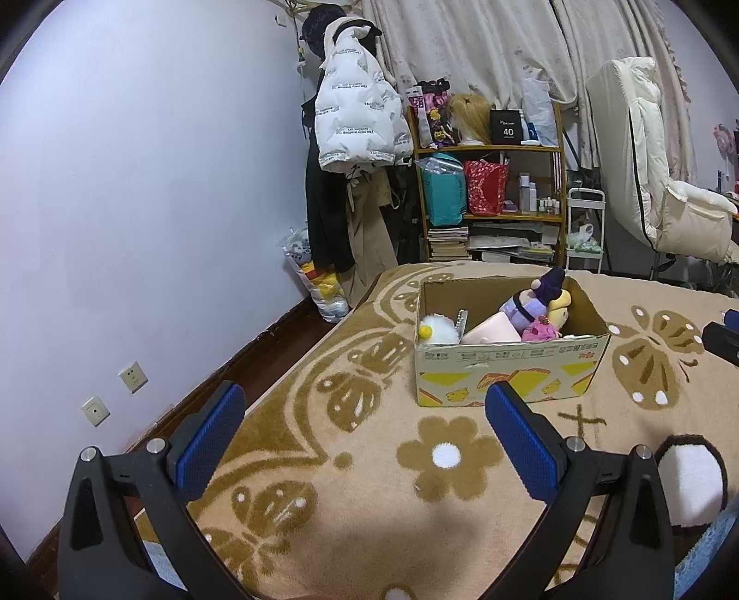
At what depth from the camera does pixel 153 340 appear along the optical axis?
803 mm

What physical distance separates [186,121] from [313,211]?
27.26 inches

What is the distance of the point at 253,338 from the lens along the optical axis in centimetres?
123.6

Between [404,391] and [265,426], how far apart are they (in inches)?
7.98

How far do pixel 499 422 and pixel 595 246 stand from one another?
1.353 m

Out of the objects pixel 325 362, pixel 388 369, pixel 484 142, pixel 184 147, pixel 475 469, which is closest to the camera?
pixel 475 469

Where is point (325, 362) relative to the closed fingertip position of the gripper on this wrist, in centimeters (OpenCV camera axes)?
(-6.8, 6.9, 34.1)

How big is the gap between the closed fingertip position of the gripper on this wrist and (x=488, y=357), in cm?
20.5

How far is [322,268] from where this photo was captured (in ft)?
4.199

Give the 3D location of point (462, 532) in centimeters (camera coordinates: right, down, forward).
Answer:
(9.1, 21.9, 19.2)

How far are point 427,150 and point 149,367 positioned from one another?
1.433 m

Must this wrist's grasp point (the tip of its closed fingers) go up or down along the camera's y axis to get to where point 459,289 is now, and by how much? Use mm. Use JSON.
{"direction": "up", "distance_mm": 53}

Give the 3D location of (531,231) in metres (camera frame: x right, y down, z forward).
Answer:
(0.803, -0.340, 1.182)

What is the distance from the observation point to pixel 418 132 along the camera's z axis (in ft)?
3.656

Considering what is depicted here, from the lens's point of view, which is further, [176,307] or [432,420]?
[176,307]

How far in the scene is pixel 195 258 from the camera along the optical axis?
0.942 metres

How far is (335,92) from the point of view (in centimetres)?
85.8

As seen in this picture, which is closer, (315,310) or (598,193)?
(598,193)

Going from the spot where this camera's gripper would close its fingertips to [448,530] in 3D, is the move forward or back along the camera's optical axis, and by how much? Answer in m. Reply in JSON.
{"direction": "forward", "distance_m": 0.066}

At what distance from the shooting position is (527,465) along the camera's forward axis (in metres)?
0.066

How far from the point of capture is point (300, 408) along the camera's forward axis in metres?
0.385

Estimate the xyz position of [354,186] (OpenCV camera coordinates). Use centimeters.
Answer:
(-4.8, -49.7, 116.4)

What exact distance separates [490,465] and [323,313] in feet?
4.042

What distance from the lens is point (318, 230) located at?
1199 millimetres

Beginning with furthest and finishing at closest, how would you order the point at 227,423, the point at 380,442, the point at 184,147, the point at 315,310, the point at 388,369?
the point at 315,310, the point at 184,147, the point at 388,369, the point at 380,442, the point at 227,423

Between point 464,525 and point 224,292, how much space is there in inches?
44.63

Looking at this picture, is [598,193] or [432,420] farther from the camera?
[598,193]
